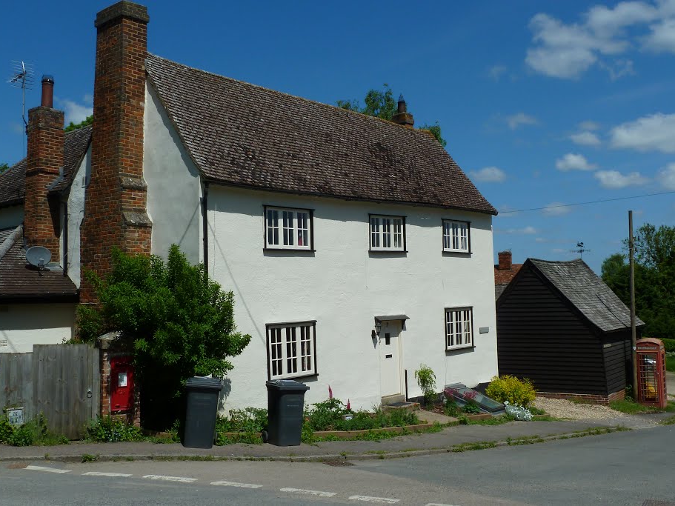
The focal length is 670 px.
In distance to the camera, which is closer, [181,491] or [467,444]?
[181,491]

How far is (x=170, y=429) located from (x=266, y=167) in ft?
21.4

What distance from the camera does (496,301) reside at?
2465 centimetres

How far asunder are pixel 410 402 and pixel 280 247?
6322mm

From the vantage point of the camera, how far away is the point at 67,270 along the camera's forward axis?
54.9ft

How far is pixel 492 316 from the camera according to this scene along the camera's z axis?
75.1 ft

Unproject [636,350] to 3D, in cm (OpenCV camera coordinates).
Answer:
(1042, 340, 2331)

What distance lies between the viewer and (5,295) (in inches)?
578

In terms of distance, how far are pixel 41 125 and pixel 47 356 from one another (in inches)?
289

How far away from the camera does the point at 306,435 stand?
45.8 feet

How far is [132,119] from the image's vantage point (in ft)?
51.9

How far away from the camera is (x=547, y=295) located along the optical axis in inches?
924

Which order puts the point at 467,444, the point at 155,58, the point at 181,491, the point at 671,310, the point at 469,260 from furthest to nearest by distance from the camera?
the point at 671,310, the point at 469,260, the point at 155,58, the point at 467,444, the point at 181,491

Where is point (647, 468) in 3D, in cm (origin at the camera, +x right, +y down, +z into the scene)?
(568, 395, 1226)

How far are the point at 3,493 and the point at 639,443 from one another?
13.5 m

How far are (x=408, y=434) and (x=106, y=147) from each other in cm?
965

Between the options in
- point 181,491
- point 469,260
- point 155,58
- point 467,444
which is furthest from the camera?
point 469,260

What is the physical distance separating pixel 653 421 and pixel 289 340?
12.0 m

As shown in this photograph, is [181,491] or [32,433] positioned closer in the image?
[181,491]

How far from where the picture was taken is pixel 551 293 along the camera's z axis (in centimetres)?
2339

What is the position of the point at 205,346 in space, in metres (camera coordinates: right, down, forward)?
(-2.54, 1.80, 13.03)

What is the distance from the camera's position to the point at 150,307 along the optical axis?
1257 cm

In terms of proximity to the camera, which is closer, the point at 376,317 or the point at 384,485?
the point at 384,485
